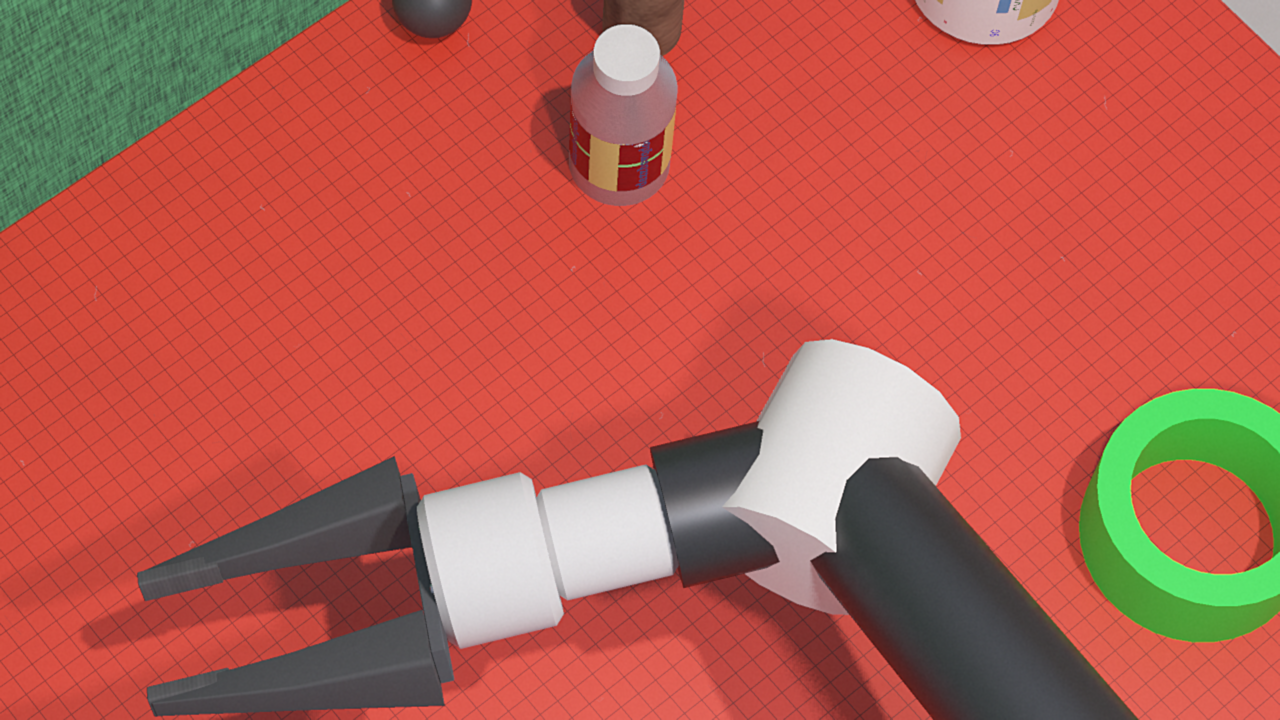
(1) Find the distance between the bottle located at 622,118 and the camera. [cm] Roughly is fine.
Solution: about 135 centimetres
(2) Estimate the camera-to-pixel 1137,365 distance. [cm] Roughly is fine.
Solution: about 139 centimetres
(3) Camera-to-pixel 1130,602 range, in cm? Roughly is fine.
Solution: about 132 centimetres
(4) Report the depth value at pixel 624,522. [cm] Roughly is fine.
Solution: about 117 centimetres
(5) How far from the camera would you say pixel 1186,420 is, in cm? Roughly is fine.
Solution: about 132 centimetres
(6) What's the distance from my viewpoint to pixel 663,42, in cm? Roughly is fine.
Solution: about 144 centimetres
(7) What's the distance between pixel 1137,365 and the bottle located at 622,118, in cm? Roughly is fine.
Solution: about 27 centimetres
